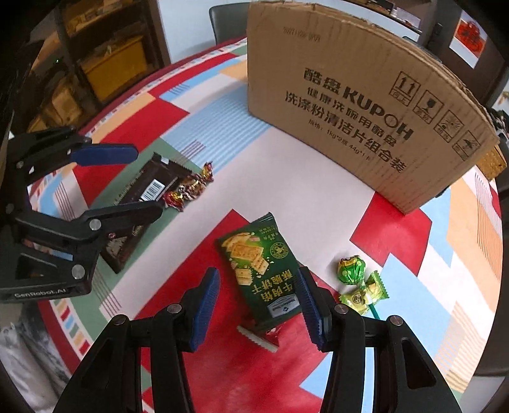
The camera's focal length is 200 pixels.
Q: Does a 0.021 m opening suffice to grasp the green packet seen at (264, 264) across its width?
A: No
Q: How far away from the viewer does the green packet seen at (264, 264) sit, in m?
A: ~0.141 m
